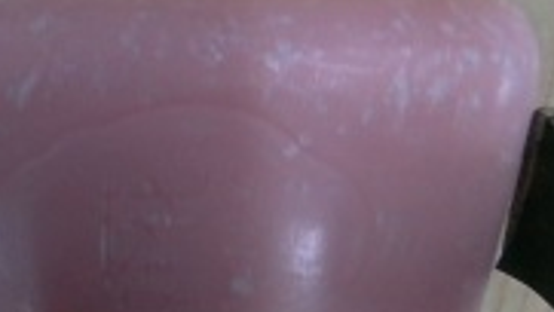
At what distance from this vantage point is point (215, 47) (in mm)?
64

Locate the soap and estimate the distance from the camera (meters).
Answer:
(185, 191), 0.068 meters

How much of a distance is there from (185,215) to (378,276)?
0.074 ft

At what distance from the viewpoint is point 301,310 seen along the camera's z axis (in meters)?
0.08

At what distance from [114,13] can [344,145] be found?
0.03 m

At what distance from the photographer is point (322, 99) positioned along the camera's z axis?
0.07 metres

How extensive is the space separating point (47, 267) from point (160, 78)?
0.02 m

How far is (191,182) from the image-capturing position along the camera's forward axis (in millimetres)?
68

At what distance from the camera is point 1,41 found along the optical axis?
6.0 centimetres

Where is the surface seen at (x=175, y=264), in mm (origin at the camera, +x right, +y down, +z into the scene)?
(-11, 12, 71)

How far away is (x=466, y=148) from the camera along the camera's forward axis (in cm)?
7.4

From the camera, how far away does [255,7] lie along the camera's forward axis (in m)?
0.07

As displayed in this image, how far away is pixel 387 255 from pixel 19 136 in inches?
1.62

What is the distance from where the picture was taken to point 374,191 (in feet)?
0.24

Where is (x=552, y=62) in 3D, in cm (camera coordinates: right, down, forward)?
(3.9, -1.4, 10.4)
